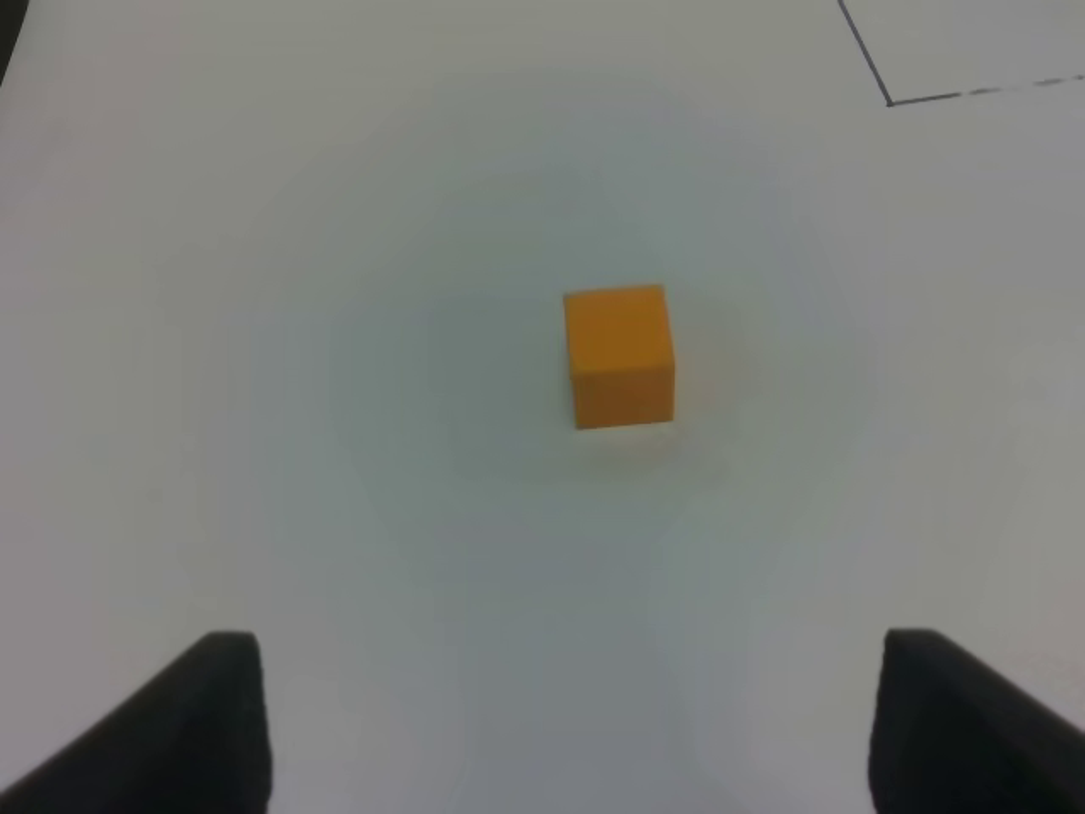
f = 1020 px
Kindly provide the distance between the drawn rectangle at pixel (x=890, y=94) and the orange cube at pixel (x=619, y=355).
My estimate is 237 millimetres.
Verify: width of the orange cube at pixel (x=619, y=355) > 26 millimetres? (yes/no)
yes
For this image, determine the depth of the drawn rectangle at pixel (x=890, y=94).
I'd estimate 514 millimetres.
Whats the length of the orange cube at pixel (x=619, y=355)
That's around 56 millimetres.
Estimate the distance between the camera and the orange cube at pixel (x=619, y=355).
About 383 millimetres.
